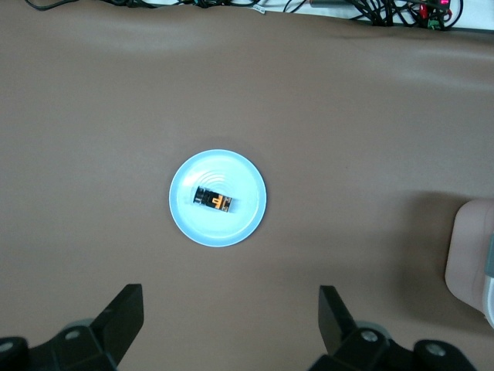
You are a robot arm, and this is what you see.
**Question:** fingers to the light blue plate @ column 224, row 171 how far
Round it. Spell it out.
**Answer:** forty-three centimetres

